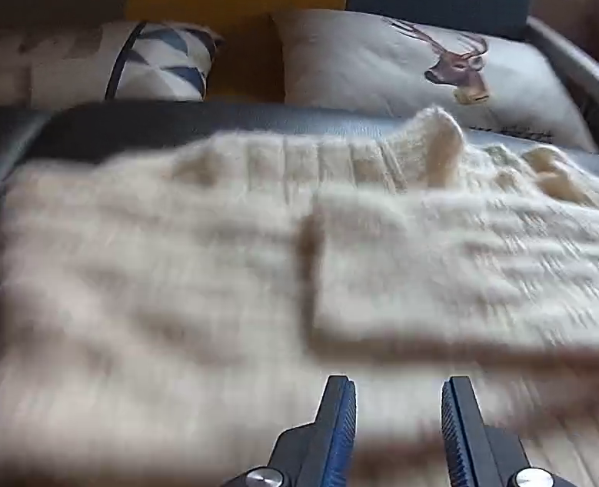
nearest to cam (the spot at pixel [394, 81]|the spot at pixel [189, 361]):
The spot at pixel [189, 361].
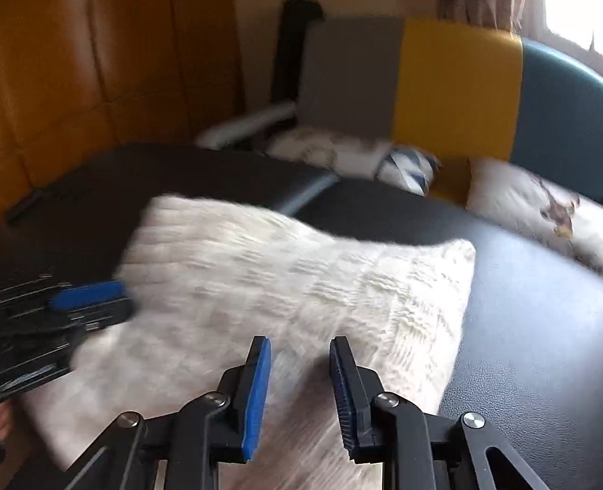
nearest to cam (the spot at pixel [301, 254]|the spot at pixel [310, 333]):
The spot at pixel [310, 333].
